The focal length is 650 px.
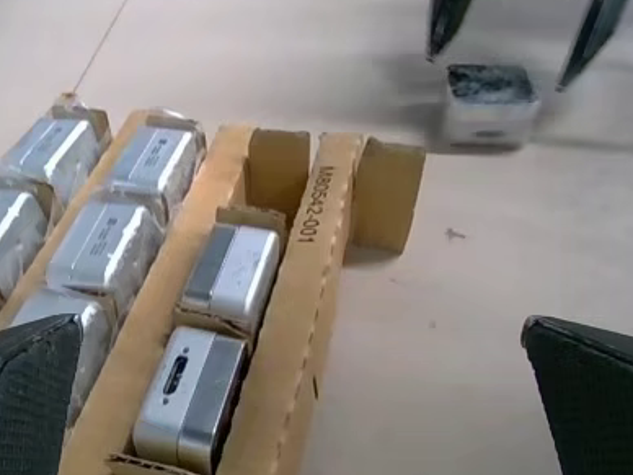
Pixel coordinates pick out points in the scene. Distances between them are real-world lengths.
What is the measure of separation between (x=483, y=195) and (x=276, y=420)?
170 millimetres

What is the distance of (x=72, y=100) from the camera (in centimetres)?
27.3

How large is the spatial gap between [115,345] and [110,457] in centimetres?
4.1

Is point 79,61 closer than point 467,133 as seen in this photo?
No

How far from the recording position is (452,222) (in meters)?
0.288

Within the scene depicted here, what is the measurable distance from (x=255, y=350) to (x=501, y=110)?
0.185 m

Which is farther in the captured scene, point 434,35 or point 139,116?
point 434,35

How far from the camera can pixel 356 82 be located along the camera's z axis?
36.9 cm

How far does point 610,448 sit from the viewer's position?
8.1cm

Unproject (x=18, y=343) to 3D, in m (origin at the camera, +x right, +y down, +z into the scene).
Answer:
(-0.038, 0.014, 0.079)

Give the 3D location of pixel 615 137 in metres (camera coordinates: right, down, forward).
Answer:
(0.145, -0.048, 0.336)

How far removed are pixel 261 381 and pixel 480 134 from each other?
19.0 cm

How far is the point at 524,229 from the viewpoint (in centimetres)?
28.6

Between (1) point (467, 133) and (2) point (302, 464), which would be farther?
(1) point (467, 133)

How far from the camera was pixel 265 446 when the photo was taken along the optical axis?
0.165 metres

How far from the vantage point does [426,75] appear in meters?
0.375

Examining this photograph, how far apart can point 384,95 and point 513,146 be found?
0.074 m

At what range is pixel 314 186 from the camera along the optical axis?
24.7cm

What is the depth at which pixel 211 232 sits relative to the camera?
0.690ft

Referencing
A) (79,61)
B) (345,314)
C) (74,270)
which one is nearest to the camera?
(74,270)

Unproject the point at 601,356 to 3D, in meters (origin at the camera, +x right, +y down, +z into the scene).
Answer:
(0.036, 0.015, 0.085)

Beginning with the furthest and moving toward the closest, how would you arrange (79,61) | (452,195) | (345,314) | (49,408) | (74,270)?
(79,61) → (452,195) → (345,314) → (74,270) → (49,408)

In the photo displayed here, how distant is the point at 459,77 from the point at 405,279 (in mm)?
121
